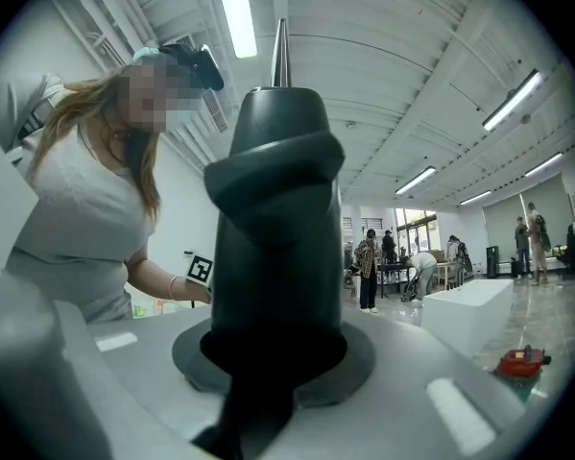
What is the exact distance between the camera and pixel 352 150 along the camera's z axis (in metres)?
2.128

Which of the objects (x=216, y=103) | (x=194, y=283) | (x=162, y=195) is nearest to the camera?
(x=194, y=283)

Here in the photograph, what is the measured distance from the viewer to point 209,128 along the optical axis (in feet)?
4.599

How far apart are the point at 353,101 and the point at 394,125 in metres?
0.762

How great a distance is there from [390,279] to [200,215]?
446.0 cm

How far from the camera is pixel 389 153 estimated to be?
1910 mm

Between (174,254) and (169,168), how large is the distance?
1.170m

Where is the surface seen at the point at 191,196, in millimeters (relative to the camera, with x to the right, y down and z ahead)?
(-1538, -537, 2020)

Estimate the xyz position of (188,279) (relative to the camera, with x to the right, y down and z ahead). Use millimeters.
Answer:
(-203, 105, 255)

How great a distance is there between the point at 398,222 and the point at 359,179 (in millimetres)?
2380

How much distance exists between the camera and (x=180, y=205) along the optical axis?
1.786 meters

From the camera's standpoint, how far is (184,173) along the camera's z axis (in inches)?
70.75

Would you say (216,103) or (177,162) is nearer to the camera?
(216,103)

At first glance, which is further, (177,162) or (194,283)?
(177,162)

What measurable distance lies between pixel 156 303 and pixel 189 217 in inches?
59.51

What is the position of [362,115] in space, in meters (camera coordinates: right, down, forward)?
(0.979, -1.449, 1.454)

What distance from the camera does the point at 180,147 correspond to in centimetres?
154.3

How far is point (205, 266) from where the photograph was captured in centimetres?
28.1

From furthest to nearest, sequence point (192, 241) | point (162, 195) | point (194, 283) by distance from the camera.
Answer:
point (192, 241), point (162, 195), point (194, 283)

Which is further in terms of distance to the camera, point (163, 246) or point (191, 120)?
point (163, 246)

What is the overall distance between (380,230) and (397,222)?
2.751 feet

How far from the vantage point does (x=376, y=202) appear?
3633 millimetres

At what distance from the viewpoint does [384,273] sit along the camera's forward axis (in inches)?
126.02
